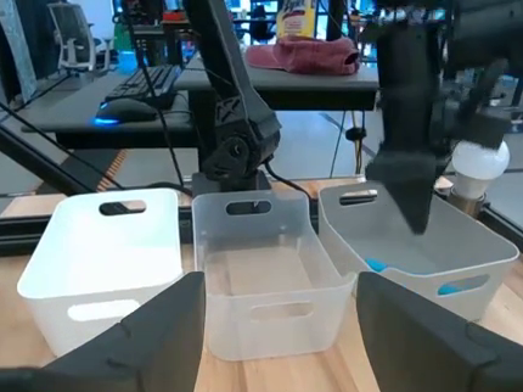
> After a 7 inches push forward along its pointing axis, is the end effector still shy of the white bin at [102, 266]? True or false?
true
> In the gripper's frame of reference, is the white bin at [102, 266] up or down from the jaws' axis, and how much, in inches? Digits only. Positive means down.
6.4
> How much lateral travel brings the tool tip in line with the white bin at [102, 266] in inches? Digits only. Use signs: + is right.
-7.3
